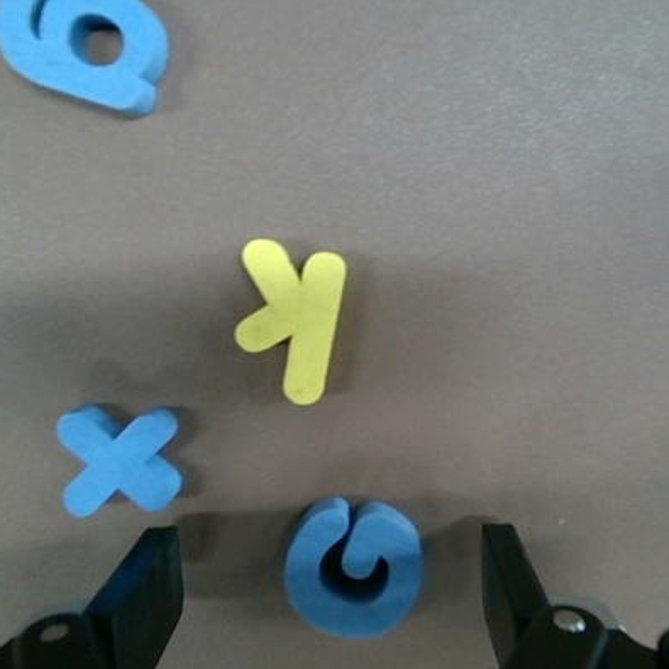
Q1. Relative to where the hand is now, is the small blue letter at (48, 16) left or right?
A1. left

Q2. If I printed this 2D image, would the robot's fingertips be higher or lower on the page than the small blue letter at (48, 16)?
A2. lower

